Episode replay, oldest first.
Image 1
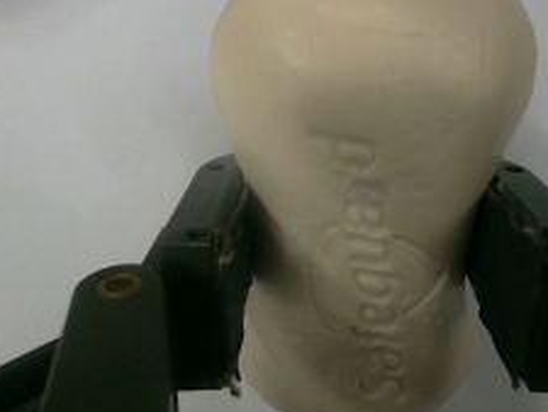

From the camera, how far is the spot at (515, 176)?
The spot at (515, 176) sits about 8.7 centimeters away.
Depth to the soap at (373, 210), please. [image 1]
Maybe 7.2 centimeters.
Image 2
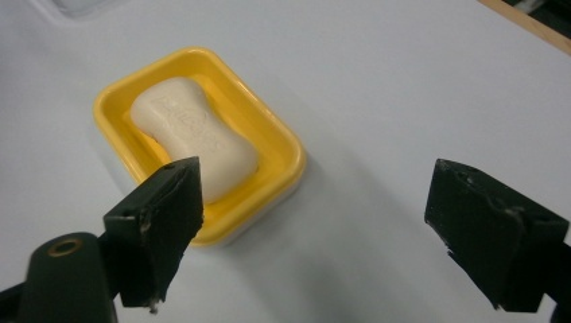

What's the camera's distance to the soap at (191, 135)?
The soap at (191, 135) sits about 17.6 centimeters away.
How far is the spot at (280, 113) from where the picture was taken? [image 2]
It's roughly 23.8 centimeters from the lens.
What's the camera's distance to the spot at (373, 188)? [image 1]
The camera is 7.0 centimeters from the spot at (373, 188).
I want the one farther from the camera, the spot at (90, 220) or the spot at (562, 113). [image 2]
The spot at (562, 113) is further.
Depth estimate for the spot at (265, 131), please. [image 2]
Roughly 20.0 centimeters from the viewpoint.
